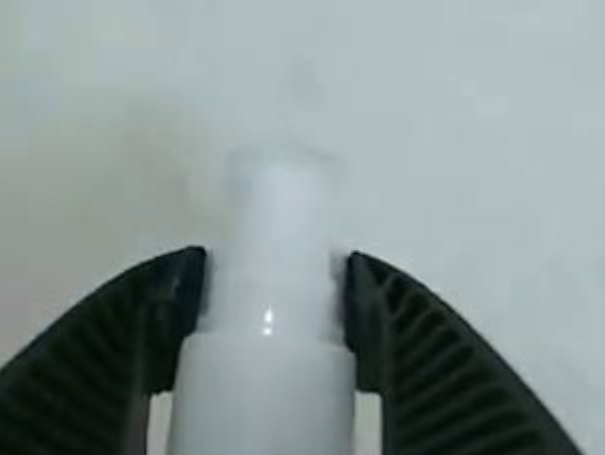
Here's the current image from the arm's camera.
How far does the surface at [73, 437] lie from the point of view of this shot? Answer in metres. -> Around 0.098 m
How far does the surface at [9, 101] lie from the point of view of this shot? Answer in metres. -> Around 0.185 m
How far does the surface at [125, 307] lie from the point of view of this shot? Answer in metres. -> Around 0.120 m
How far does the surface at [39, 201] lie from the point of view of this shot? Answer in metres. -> Around 0.187 m
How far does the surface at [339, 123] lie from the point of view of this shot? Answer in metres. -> Around 0.173 m
